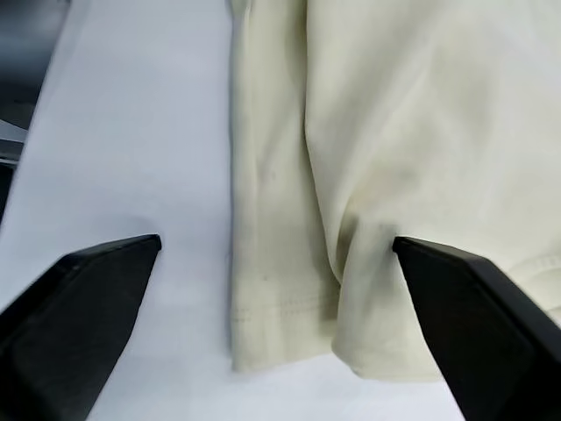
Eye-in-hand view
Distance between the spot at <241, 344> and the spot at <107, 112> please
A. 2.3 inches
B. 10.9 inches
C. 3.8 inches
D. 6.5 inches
C.

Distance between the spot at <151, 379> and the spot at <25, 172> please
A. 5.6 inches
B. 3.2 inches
B.

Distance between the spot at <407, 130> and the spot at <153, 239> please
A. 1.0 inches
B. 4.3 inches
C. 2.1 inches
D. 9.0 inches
B.

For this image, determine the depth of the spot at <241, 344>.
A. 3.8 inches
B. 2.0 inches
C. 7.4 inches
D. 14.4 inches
A.

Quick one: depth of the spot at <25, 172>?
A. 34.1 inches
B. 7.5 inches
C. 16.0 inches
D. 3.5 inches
D.

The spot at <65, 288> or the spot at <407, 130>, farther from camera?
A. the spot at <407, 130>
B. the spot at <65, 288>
A.

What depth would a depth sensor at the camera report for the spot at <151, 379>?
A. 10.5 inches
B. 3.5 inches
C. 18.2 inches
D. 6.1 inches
B.

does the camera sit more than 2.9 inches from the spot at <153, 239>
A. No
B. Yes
B.

